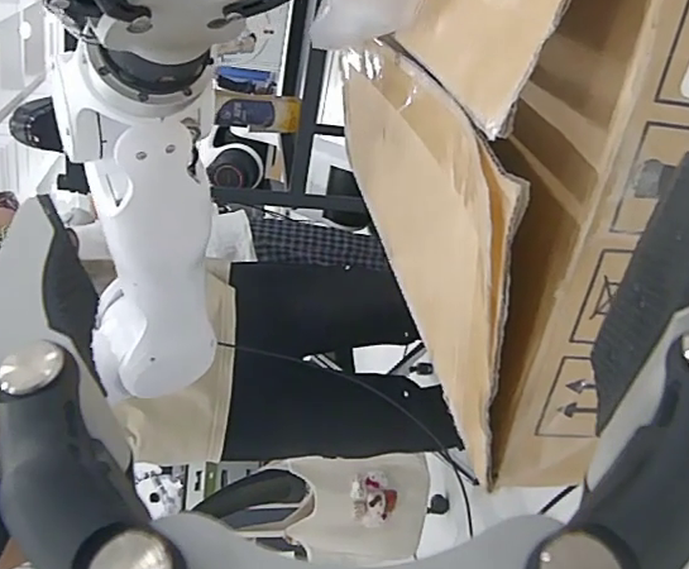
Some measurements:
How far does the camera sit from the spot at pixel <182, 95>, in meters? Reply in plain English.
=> The spot at pixel <182, 95> lies at roughly 0.361 meters from the camera.
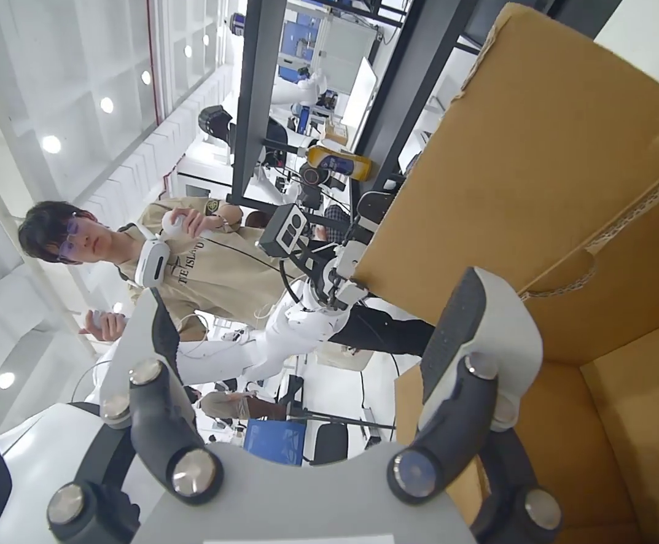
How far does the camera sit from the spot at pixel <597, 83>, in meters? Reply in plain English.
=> The spot at pixel <597, 83> lies at roughly 0.143 meters from the camera.
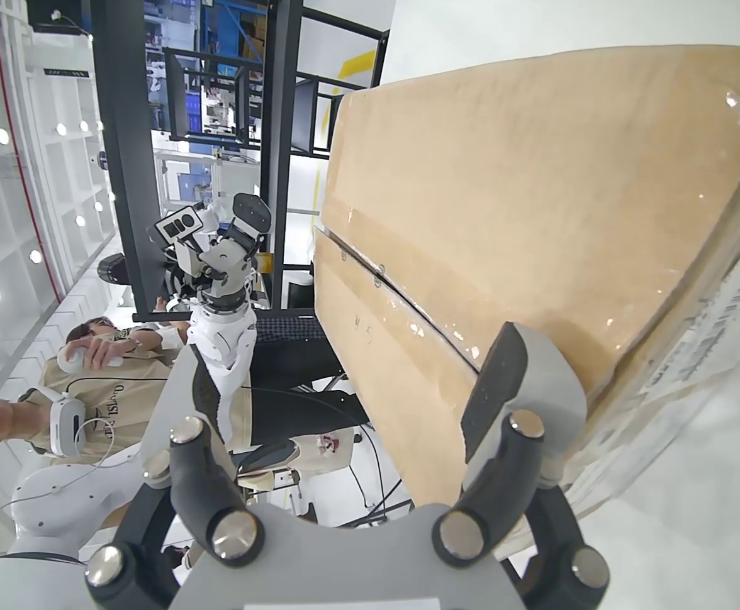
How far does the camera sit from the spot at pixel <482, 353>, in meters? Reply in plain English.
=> The spot at pixel <482, 353> lies at roughly 0.128 meters from the camera.
